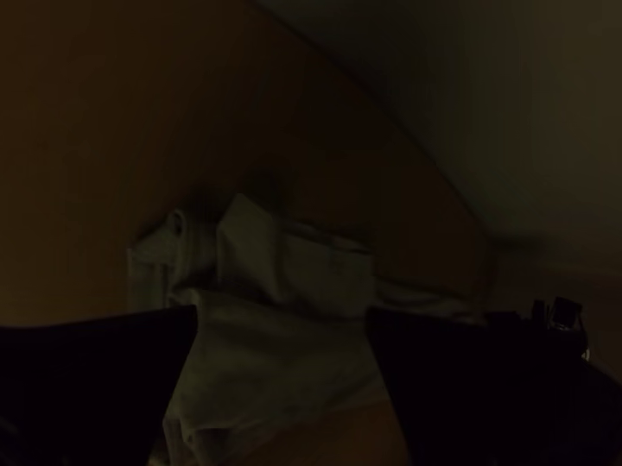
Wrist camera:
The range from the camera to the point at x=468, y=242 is 595 mm.
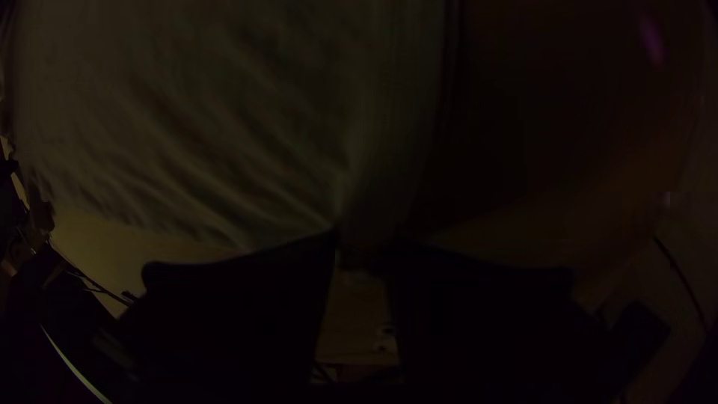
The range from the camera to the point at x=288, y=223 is 95 mm.
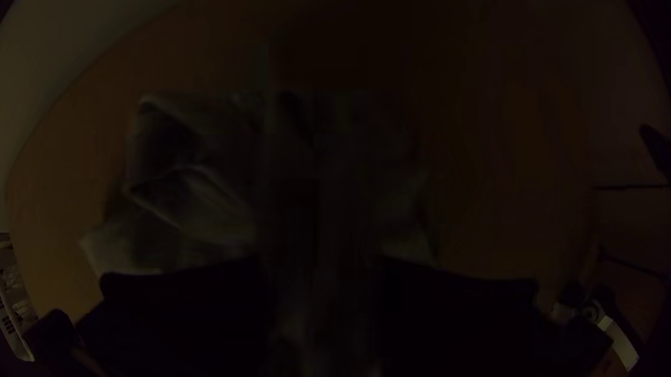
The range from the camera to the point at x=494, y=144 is 236 mm.
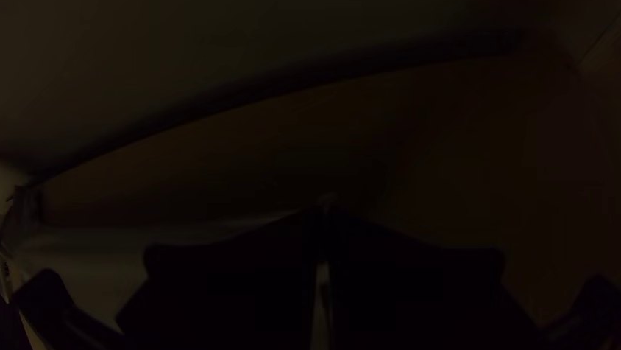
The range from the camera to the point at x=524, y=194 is 129 mm.
